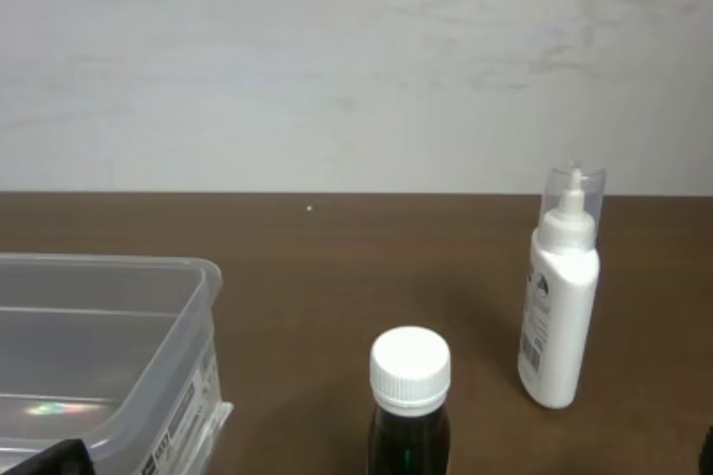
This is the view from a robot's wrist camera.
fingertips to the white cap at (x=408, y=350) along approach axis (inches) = 4.2
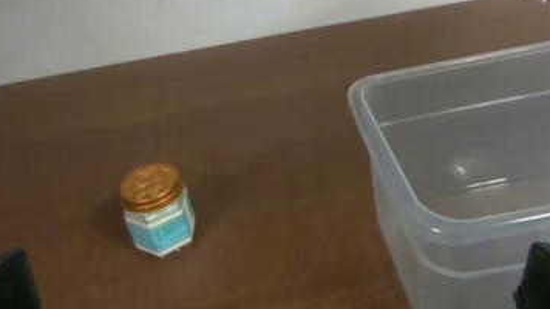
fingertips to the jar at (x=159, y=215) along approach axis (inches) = 7.0
